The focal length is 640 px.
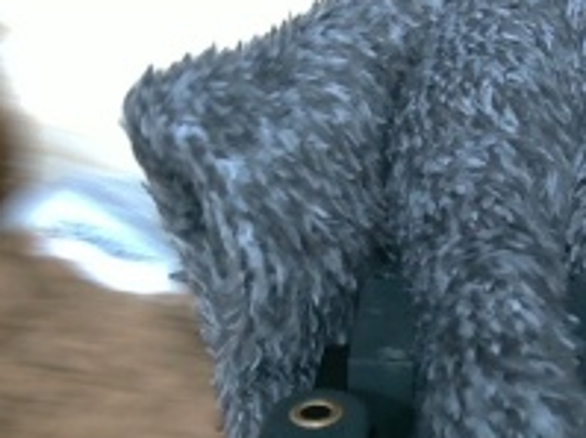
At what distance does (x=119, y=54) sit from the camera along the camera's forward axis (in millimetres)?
260

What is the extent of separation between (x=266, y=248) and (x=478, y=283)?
39 mm

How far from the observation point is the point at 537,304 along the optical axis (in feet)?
0.249

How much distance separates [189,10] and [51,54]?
5.3cm

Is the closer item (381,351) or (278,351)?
(381,351)

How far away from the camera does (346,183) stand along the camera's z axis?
116 mm

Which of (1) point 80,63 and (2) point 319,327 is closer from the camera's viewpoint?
(2) point 319,327

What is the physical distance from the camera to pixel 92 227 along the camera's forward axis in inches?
9.32

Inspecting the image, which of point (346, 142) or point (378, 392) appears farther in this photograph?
point (346, 142)

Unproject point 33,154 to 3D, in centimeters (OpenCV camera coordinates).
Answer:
(-9.0, -2.2, 25.0)

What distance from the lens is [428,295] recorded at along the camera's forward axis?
8.4cm

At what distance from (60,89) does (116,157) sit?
0.119ft

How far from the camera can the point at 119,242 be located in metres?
0.233

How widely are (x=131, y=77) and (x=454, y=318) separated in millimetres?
205

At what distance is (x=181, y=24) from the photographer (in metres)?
0.261

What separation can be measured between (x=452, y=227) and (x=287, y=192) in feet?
0.111

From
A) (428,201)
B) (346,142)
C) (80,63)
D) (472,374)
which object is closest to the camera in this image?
(472,374)

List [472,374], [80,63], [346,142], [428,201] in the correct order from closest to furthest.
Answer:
[472,374] → [428,201] → [346,142] → [80,63]

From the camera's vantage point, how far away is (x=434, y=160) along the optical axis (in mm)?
100

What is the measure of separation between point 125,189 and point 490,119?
0.534 ft

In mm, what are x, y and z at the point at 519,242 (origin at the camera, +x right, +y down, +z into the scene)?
(31, 3, 84)

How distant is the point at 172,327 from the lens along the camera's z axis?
22.2 centimetres

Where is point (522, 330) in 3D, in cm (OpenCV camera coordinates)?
(2.7, 1.3, 7.2)
